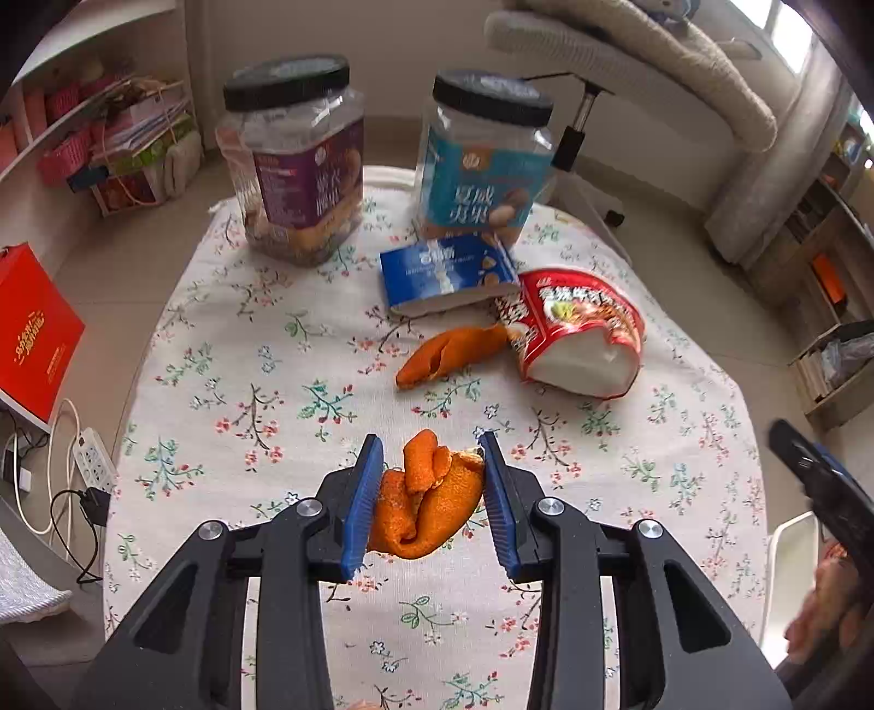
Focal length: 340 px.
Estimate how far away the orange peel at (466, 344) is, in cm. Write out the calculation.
Actual span ≈ 8.2 cm
Edge pixels: (398, 372), (506, 329)
Apparent span = √((506 - 398)² + (372 - 329)²) = 116 px
Distance = focal length · actual span / apparent span = 340 · 8.2 / 116 = 24.0 cm
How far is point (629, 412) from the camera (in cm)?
24.6
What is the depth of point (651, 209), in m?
1.044
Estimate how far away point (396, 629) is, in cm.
14.8
